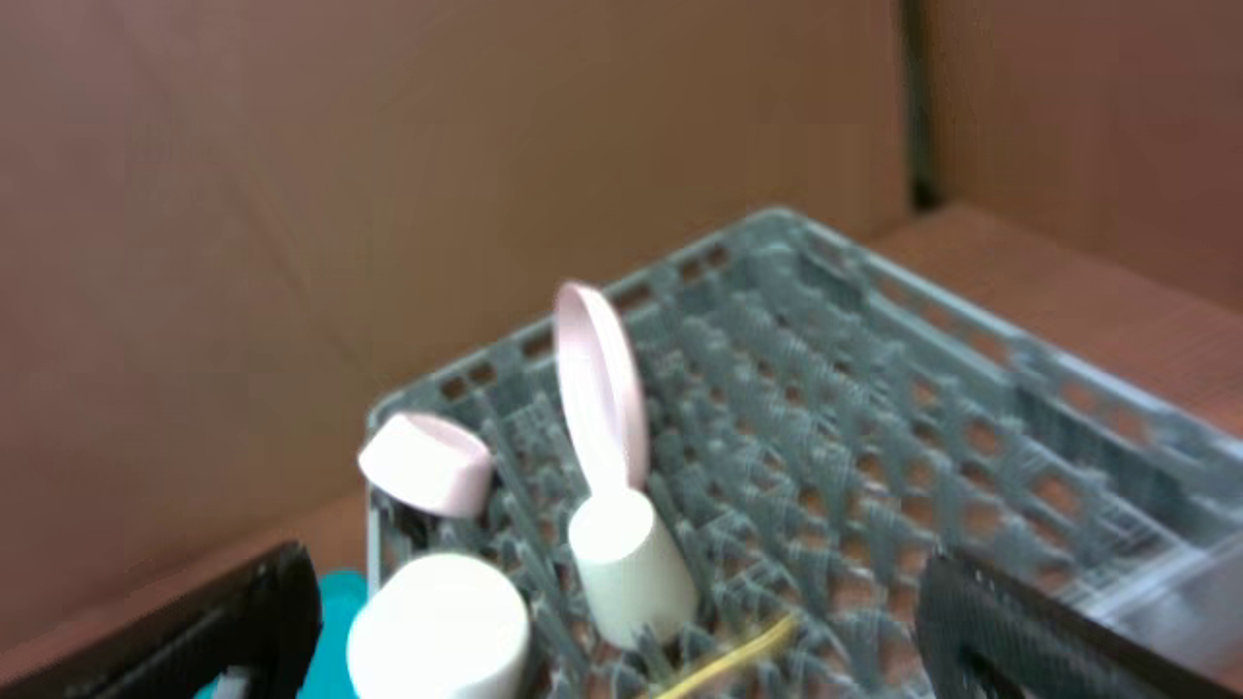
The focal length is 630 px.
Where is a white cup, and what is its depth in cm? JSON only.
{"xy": [641, 591], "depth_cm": 39.5}
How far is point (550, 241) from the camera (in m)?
0.65
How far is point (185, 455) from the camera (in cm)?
65.4
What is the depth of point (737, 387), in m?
0.59
